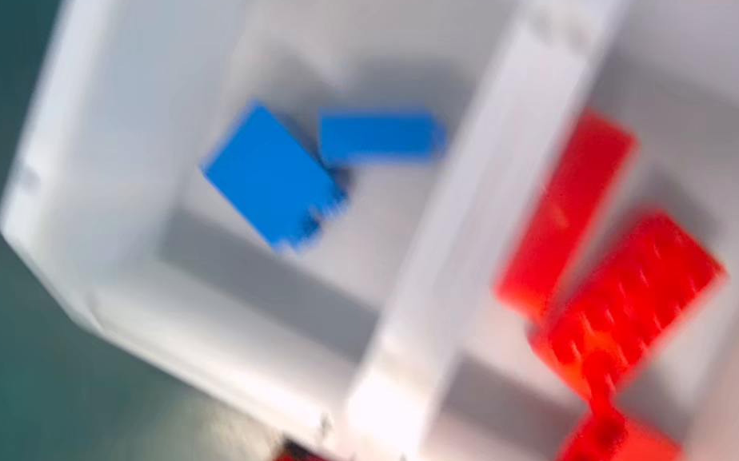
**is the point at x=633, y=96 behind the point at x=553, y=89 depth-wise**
yes

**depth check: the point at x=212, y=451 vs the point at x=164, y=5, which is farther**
point at x=212, y=451

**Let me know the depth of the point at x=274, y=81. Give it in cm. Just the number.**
22

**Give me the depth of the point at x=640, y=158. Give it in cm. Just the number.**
20

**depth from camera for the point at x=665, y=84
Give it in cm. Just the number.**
20

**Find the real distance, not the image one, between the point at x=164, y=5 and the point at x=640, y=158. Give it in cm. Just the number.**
17

